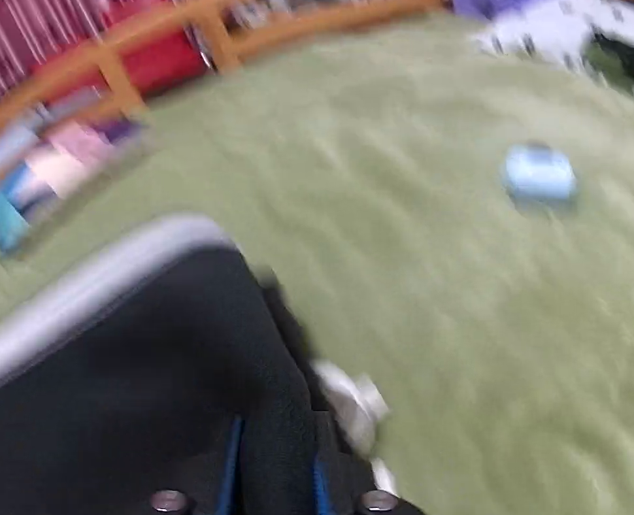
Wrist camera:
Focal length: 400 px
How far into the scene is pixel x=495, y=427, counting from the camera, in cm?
about 17 centimetres

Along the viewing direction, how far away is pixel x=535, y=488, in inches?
about 5 inches

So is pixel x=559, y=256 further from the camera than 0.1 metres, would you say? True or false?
true

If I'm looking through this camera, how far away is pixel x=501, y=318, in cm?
about 22 centimetres

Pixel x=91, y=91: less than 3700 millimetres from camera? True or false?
true

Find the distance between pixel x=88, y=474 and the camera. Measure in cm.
about 14 centimetres

